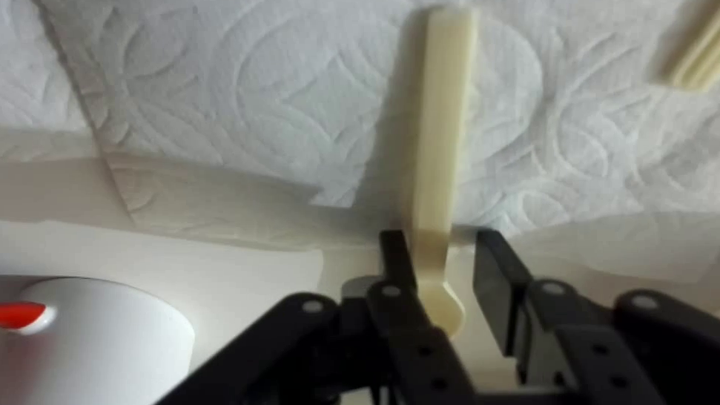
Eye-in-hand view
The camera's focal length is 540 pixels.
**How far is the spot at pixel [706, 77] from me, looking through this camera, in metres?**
0.124 m.

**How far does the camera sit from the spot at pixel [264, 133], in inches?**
5.6 in.

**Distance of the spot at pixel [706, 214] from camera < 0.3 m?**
Yes.

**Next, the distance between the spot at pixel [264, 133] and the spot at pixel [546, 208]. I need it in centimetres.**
8.6 cm.

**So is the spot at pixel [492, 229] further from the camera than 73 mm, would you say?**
Yes.

